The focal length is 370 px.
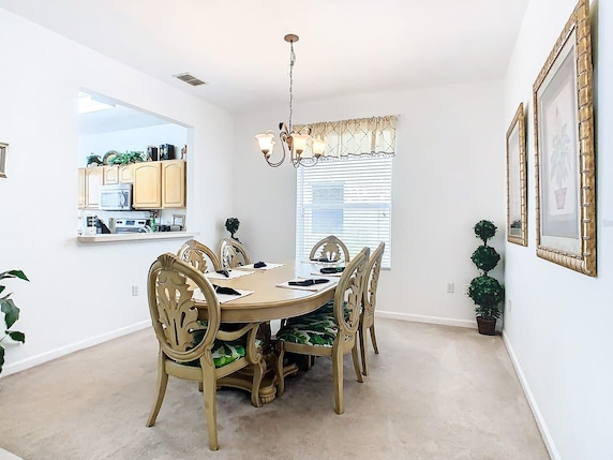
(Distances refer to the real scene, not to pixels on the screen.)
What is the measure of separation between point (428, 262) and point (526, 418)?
2200 mm

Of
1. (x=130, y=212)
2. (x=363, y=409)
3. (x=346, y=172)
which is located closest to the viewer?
(x=363, y=409)

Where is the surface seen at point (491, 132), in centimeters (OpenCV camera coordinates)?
(197, -104, 395)

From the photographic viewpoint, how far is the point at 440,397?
2.43 metres

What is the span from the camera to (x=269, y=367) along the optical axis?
2.53 metres

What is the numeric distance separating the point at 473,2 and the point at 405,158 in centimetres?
192

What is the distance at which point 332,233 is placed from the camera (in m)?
4.70

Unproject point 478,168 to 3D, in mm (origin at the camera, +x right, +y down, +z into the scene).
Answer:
(1858, -663, 4008)

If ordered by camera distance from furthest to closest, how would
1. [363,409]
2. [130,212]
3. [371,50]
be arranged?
[130,212]
[371,50]
[363,409]

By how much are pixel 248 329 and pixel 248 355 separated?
152mm

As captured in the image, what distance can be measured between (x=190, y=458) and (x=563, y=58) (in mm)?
2457

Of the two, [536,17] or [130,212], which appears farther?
[130,212]

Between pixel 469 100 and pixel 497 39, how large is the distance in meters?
1.01

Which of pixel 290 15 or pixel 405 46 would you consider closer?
pixel 290 15

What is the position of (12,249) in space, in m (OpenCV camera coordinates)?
(-2.22, 0.14, 2.74)

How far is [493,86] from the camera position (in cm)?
393

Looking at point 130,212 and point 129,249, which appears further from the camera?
point 130,212

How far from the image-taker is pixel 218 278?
273 centimetres

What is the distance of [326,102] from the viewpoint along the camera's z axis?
15.3 ft

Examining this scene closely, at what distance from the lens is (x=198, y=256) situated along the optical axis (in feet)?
10.6

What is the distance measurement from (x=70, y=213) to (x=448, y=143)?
384 centimetres

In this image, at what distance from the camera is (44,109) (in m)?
2.93

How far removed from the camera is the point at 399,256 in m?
4.37
